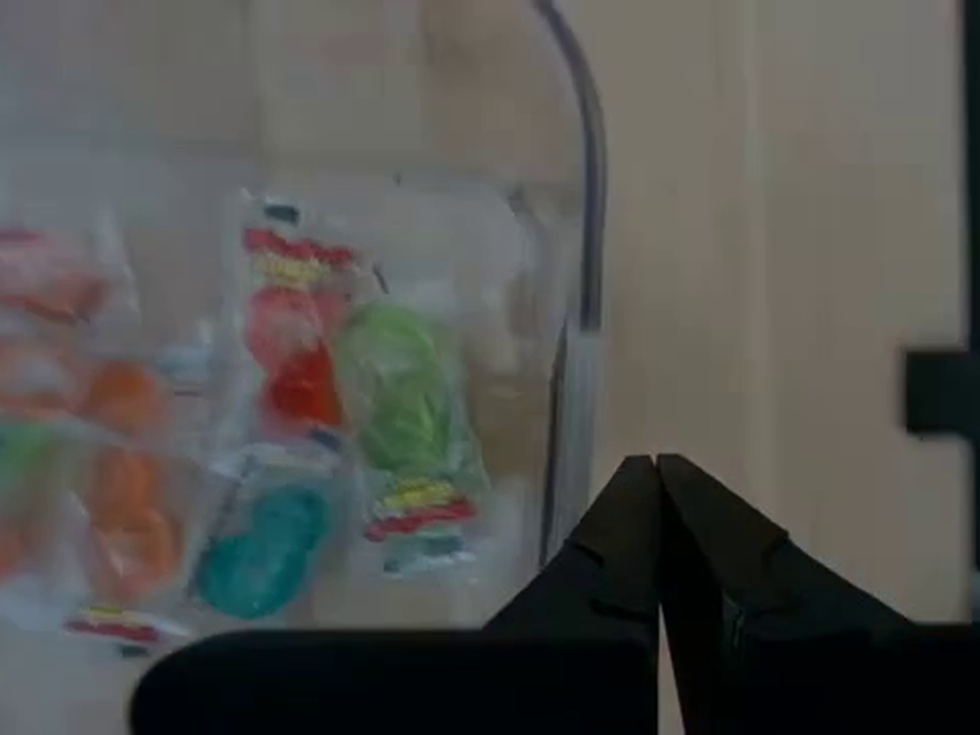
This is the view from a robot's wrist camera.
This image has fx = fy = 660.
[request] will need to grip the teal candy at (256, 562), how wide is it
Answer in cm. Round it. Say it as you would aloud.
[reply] Two centimetres
